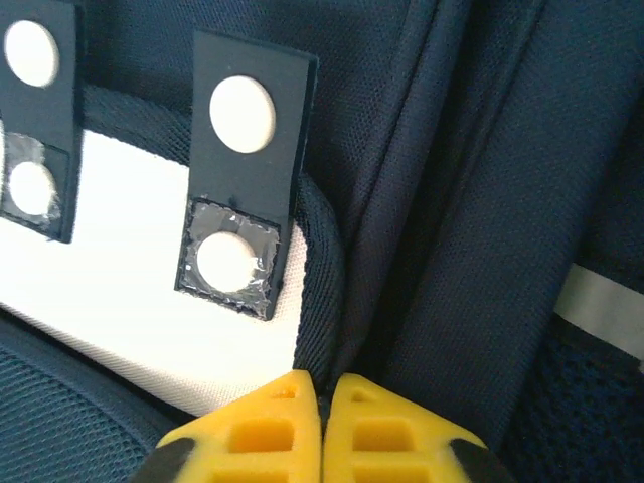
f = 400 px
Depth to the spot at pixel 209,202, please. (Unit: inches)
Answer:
approx. 3.3 in
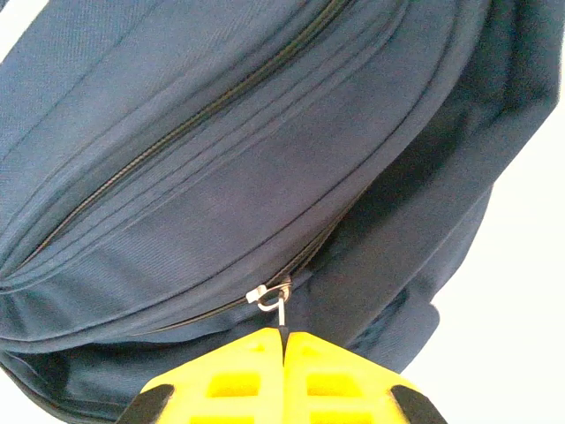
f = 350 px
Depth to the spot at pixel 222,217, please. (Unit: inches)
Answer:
approx. 4.1 in
